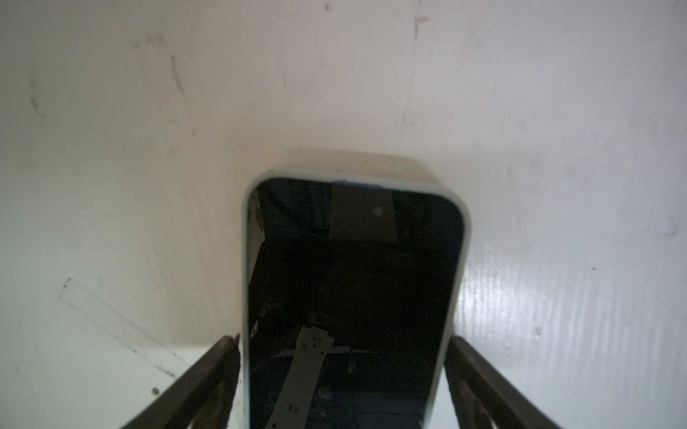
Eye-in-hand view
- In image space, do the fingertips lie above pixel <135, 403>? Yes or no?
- Yes.
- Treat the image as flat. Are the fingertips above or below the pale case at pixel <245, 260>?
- Below.
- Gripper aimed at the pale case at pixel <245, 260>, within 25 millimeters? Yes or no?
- No.
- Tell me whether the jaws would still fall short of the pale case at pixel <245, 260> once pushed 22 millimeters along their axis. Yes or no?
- No.
